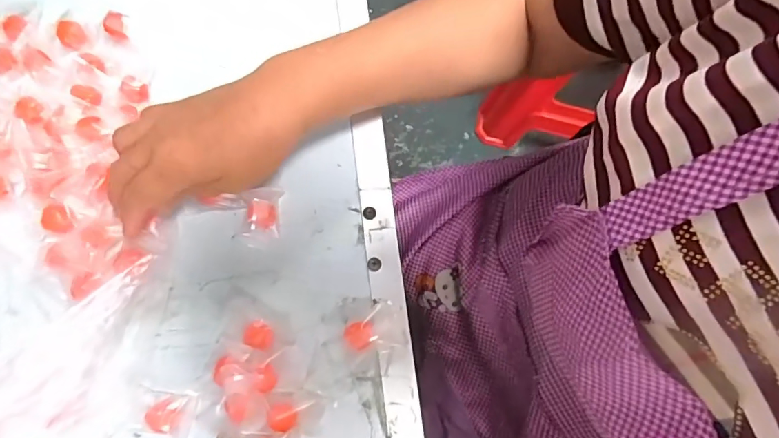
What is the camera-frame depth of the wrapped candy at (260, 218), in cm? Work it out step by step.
Edges: (265, 187), (256, 248)
Real size across the view ≈ 4.5 cm
Size in the image = √((265 − 256)² + (248 − 187)²) = 62 px
Focal length ≈ 460 px
Depth = focal length × real size ÷ size in the image = 460 × 4.5 ÷ 62 = 33.4 cm
